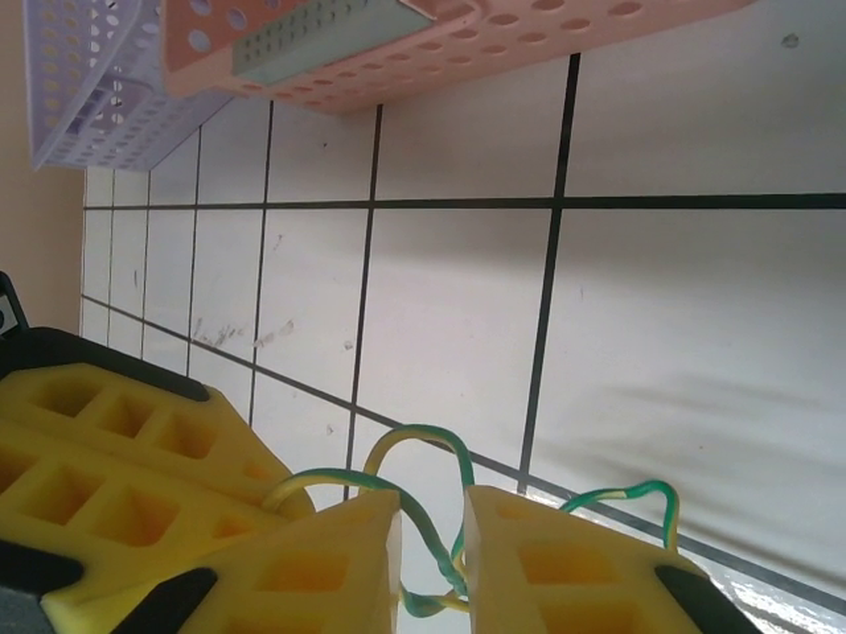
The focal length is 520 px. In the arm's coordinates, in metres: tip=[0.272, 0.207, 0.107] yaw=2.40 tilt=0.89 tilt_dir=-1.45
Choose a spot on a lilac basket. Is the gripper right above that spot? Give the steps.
Lilac basket: at (101, 106)
Going straight down, the gripper lands at: (645, 443)
Error right in the picture ≈ -0.282 m
Error up in the picture ≈ 0.182 m
Picture right, in the arm's axes = (cos(yaw), sin(yaw)) = (cos(2.40), sin(2.40)) = (-0.737, 0.675)
Picture up, in the arm's axes = (-sin(yaw), cos(yaw)) = (-0.675, -0.737)
Move = error right × picture right + error up × picture up = -0.282 × (-0.737, 0.675) + 0.182 × (-0.675, -0.737) = (0.085, -0.324) m
Goal = tip + move = (0.272, 0.207) + (0.085, -0.324) = (0.357, -0.117) m
Length of the move = √(0.085² + (-0.324)²) = 0.335 m
Lined up (within 0.02 m)? 0.335 ≥ 0.02, so no
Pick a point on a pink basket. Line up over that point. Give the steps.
Pink basket: at (477, 38)
Going straight down, the gripper lands at: (645, 443)
Error right in the picture ≈ -0.029 m
Error up in the picture ≈ 0.127 m
Picture right, in the arm's axes = (cos(yaw), sin(yaw)) = (cos(2.40), sin(2.40)) = (-0.737, 0.675)
Picture up, in the arm's axes = (-sin(yaw), cos(yaw)) = (-0.675, -0.737)
Move = error right × picture right + error up × picture up = -0.029 × (-0.737, 0.675) + 0.127 × (-0.675, -0.737) = (-0.064, -0.113) m
Goal = tip + move = (0.272, 0.207) + (-0.064, -0.113) = (0.208, 0.094) m
Length of the move = √((-0.064)² + (-0.113)²) = 0.130 m
Lined up before the move (within 0.02 m)? 0.130 ≥ 0.02, so no
